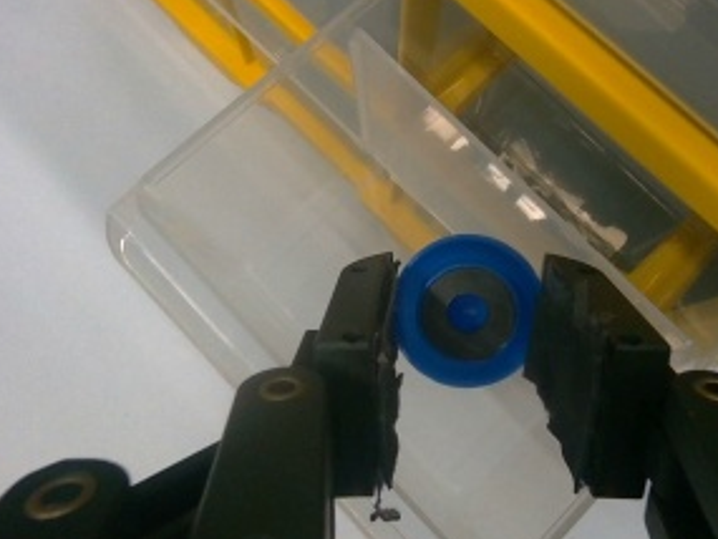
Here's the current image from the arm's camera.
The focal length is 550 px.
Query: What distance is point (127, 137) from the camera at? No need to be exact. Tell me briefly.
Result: About 35cm from the camera.
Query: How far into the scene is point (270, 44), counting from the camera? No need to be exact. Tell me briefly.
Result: 25cm, roughly.
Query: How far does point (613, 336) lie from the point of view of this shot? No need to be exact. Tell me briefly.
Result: Approximately 7cm.
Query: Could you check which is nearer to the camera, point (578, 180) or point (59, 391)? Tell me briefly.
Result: Closer: point (578, 180)
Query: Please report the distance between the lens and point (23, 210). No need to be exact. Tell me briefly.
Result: 34cm or so.
